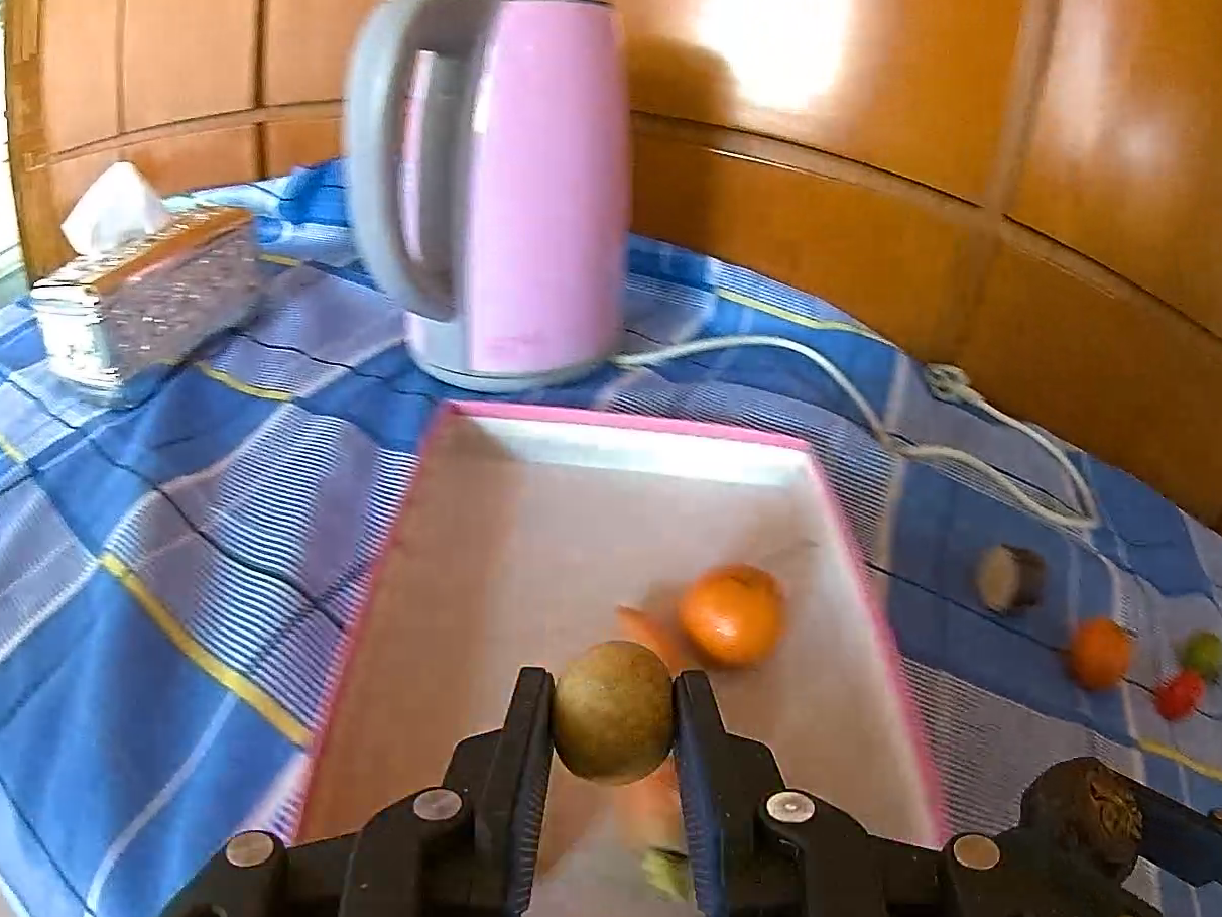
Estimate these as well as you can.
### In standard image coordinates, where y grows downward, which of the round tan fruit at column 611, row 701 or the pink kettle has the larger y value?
the round tan fruit

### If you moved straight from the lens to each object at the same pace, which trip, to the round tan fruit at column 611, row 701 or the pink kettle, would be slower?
the pink kettle

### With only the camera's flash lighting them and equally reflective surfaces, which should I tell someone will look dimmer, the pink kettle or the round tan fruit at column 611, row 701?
the pink kettle

